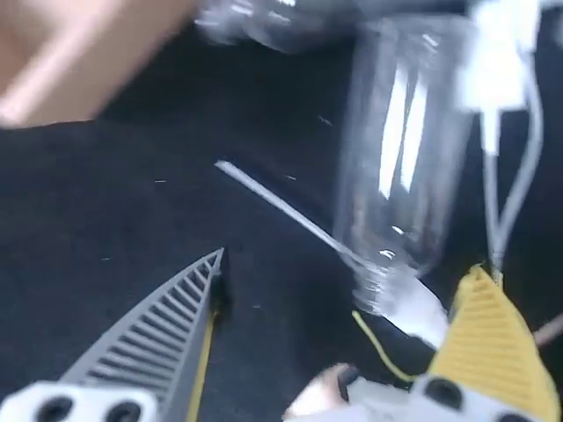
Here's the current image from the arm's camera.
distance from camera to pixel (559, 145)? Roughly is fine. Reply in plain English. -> From where the picture was taken, pixel (559, 145) is about 17 cm away.
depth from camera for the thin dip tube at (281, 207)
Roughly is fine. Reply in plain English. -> The thin dip tube at (281, 207) appears at a camera distance of 19 cm.
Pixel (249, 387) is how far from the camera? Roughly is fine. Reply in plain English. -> The estimated depth of pixel (249, 387) from the camera is 21 cm.
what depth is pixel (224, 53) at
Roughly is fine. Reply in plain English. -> From where the picture was taken, pixel (224, 53) is about 18 cm away.
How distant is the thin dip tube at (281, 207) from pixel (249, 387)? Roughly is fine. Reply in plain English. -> The segment joining pixel (249, 387) and the thin dip tube at (281, 207) has a length of 10 cm.
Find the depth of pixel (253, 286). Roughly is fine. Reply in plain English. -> Relative to the camera, pixel (253, 286) sits at a depth of 20 cm.
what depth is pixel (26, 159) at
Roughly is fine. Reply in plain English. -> Pixel (26, 159) lies at roughly 20 cm from the camera.
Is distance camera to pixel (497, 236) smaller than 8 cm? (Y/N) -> N
